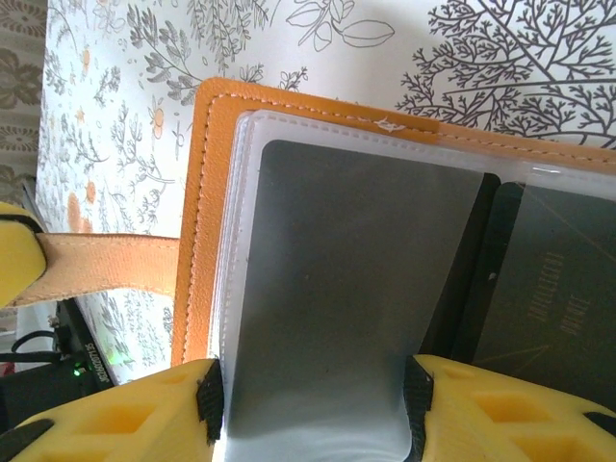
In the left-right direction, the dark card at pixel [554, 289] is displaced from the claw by 4.8 cm to the right.
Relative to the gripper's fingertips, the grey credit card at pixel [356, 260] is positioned 0.9 cm to the right, 3.1 cm up and 0.2 cm forward.
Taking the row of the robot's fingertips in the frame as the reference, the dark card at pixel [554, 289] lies above it.
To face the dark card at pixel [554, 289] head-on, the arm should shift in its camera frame up.
